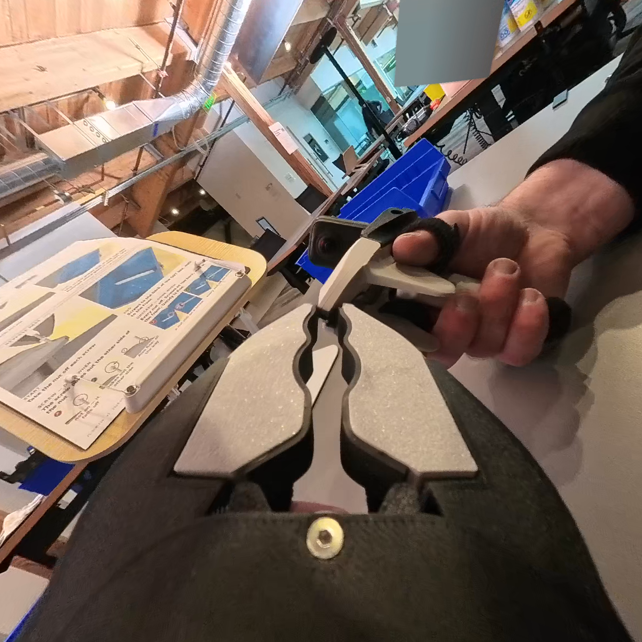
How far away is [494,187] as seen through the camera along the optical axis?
44.6cm

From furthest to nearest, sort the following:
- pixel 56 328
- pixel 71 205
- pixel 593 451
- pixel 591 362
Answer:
1. pixel 71 205
2. pixel 56 328
3. pixel 591 362
4. pixel 593 451

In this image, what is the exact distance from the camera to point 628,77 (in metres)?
0.19

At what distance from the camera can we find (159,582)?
4.3cm

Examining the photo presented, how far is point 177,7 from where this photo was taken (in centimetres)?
293.4

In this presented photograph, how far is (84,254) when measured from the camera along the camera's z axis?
0.51 m

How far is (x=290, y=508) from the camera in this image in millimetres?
278

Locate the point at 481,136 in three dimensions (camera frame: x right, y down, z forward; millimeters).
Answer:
(1411, -1605, 2635)

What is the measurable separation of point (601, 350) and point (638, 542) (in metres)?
0.10

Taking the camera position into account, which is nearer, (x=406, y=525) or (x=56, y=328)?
(x=406, y=525)

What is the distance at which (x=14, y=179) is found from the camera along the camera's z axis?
103.38 inches

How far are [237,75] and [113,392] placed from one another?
16.968ft

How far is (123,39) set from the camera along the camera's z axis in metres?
3.34

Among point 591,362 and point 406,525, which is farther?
point 591,362

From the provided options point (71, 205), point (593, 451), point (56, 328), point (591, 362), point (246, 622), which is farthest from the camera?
point (71, 205)

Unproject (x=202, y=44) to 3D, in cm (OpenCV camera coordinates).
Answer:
(-139.9, -328.0, 372.3)

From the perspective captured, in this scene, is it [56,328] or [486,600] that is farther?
[56,328]

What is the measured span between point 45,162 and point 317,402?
12.363 ft

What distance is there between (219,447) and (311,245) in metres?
0.23

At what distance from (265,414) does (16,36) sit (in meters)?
4.33

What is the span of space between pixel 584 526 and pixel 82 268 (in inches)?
24.37

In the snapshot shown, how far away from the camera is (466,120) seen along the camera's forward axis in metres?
3.16

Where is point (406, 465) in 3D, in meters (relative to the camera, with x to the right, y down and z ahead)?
(0.019, 0.031, 0.062)
